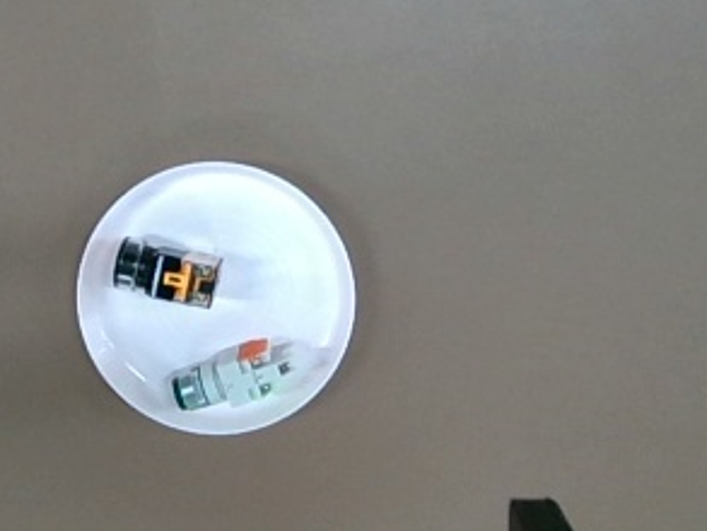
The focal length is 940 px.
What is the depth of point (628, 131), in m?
0.62
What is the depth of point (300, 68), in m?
0.62
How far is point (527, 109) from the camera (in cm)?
62.3
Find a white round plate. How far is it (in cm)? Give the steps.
Position in the image: (285, 273)
Opposite edges: (78, 298), (353, 298)
Apparent span = 353 - 78 = 275 px
Actual span ≈ 18.5 cm
Distance = focal length * actual span / apparent span = 940 * 18.5 / 275 = 63.2 cm
